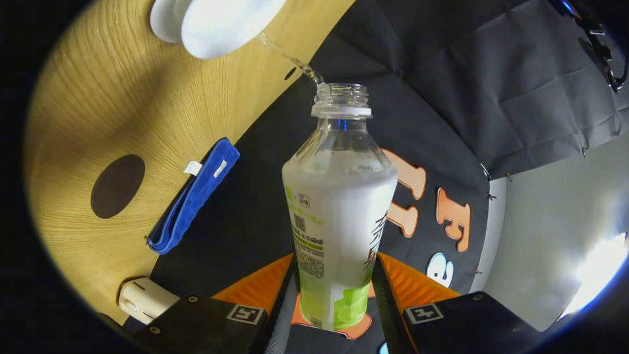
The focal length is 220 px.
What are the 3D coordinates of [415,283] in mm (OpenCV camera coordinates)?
(49, 63, 85)

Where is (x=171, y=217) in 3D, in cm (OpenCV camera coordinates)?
(-29.5, 10.0, 35.3)

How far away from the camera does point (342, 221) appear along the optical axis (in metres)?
0.077

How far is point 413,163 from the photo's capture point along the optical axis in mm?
744

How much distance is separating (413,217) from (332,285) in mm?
687

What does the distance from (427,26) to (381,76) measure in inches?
13.14

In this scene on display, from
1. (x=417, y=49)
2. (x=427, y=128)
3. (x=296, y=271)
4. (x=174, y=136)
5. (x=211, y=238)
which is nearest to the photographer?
(x=296, y=271)

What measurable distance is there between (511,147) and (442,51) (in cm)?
79.7

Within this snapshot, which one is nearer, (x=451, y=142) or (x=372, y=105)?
(x=372, y=105)

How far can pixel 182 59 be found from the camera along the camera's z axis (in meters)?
0.152

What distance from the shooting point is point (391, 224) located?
0.642 meters

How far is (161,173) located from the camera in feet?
0.897

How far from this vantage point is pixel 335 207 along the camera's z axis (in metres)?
0.075

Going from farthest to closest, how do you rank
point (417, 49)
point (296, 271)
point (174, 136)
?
point (417, 49)
point (174, 136)
point (296, 271)

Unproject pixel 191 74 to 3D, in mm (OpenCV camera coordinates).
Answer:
(-149, -130, 189)

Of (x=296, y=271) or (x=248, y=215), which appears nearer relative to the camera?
(x=296, y=271)

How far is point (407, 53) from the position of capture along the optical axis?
2.152ft

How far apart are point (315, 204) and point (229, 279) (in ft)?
1.674

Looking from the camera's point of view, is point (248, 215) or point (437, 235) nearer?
point (248, 215)

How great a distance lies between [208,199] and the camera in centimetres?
49.1

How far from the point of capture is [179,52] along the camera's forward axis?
0.139 metres

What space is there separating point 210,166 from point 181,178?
0.082 m

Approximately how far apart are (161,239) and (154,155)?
0.716 ft
